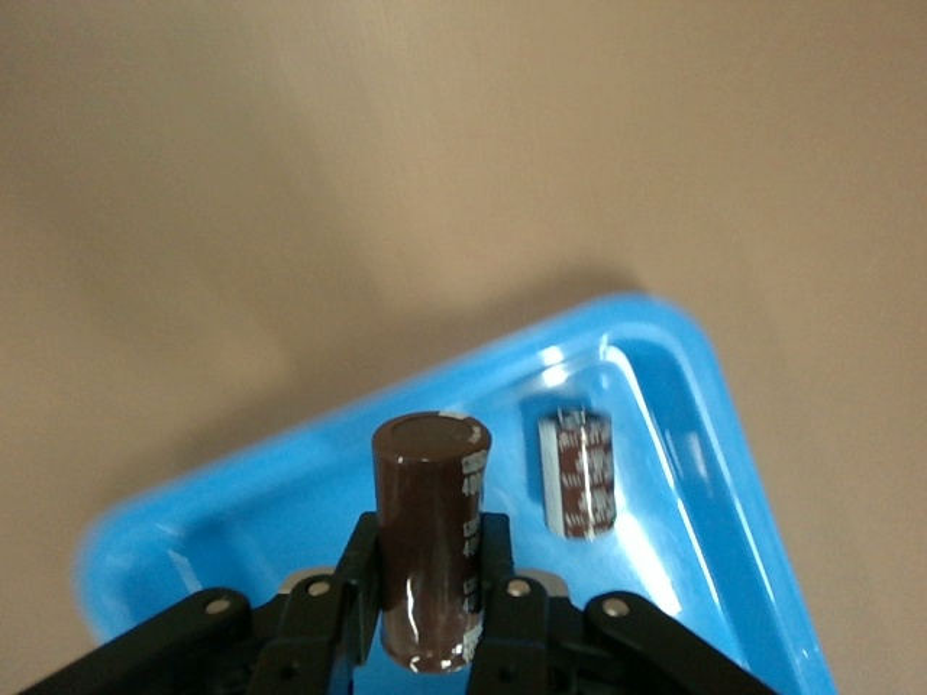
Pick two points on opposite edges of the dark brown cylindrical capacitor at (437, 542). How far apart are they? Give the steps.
Actual size ≈ 2.4 cm
Edges: (380, 542), (478, 542)
Size in pixels = 478 − 380 = 98 px
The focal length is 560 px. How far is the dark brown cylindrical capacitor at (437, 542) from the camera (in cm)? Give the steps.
Depth = focal length × actual size ÷ size in pixels = 560 × 2.4 ÷ 98 = 13.7 cm
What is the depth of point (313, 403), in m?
0.24
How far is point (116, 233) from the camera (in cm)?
22.5
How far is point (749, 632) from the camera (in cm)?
25.2
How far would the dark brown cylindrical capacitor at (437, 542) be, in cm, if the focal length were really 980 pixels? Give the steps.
Depth = focal length × actual size ÷ size in pixels = 980 × 2.4 ÷ 98 = 24.0 cm
